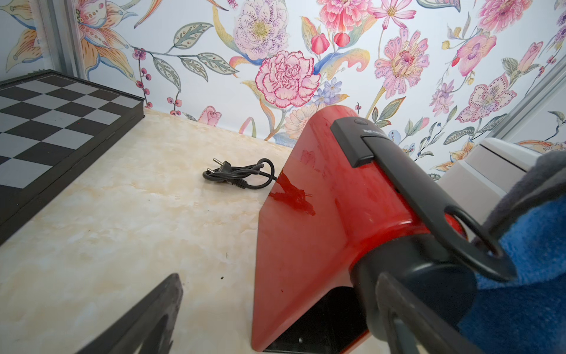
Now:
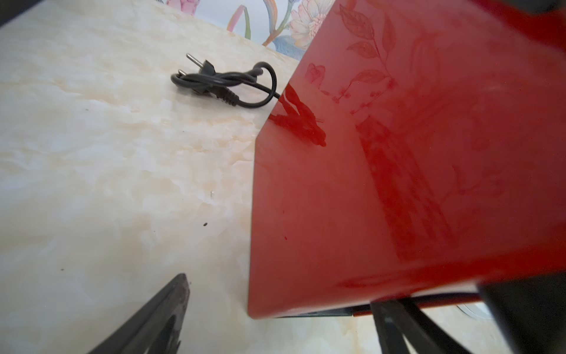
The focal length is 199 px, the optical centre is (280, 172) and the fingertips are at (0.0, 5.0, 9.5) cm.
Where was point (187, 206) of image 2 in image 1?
[210, 264]
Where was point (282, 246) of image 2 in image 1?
[279, 297]
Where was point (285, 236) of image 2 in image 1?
[281, 289]
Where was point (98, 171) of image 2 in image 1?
[154, 241]
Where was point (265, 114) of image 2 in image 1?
[266, 193]
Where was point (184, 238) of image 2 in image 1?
[207, 287]
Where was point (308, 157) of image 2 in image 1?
[301, 224]
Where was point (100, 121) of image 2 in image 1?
[156, 206]
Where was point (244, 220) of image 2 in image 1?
[250, 275]
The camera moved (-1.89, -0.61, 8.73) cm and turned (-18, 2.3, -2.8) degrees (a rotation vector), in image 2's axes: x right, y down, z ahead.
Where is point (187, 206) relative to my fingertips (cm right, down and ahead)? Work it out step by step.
Same point in image 1: (210, 264)
Lens distortion: small, but non-square pixels can throw off triangulation
Estimated depth: about 17.2 cm
Right of the camera = (x - centre x) * depth / focal length = (187 - 280) * 17.2 / 199 = -8.0 cm
Down from the camera = (y - centre y) * depth / focal length = (206 - 172) * 17.2 / 199 = 2.9 cm
From the fingertips = (right, down, depth) - fingertips = (-8.0, 2.9, 17.2) - (0.0, 5.0, 9.5) = (-8.0, -2.1, 7.7) cm
Would closing now pinch that exact spot? no
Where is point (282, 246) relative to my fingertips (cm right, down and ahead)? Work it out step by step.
Same point in image 1: (279, 297)
Lens distortion: small, but non-square pixels can throw off triangulation
Estimated depth: about 12.9 cm
Right of the camera: about 0.1 cm
Down from the camera: about 4.5 cm
From the fingertips = (right, down, depth) - fingertips = (0.1, 4.5, 12.9) - (0.0, 5.0, 9.5) = (0.1, -0.5, 3.4) cm
Would closing now pinch that exact spot? no
